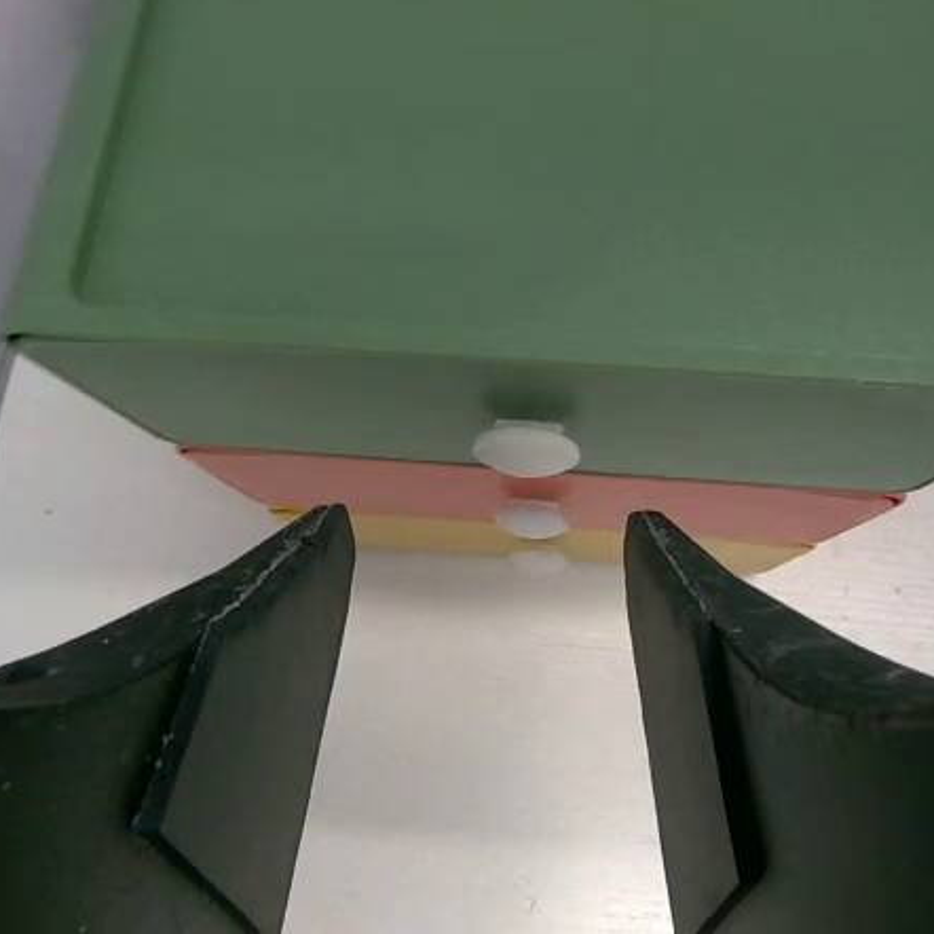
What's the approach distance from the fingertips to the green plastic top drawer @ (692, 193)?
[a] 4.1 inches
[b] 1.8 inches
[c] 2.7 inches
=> b
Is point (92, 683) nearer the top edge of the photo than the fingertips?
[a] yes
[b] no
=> b
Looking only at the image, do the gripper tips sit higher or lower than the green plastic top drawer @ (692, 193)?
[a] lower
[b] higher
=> a
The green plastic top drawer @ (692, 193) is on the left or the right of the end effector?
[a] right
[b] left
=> a
